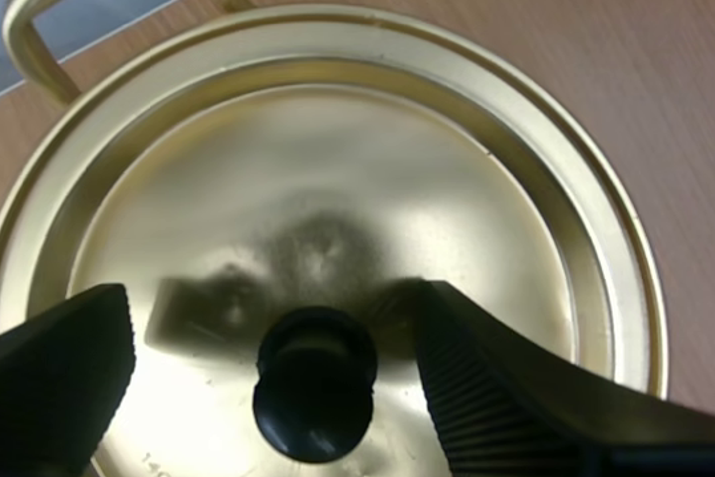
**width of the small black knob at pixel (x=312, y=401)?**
24 mm

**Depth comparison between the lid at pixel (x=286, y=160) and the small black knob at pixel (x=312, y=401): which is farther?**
the lid

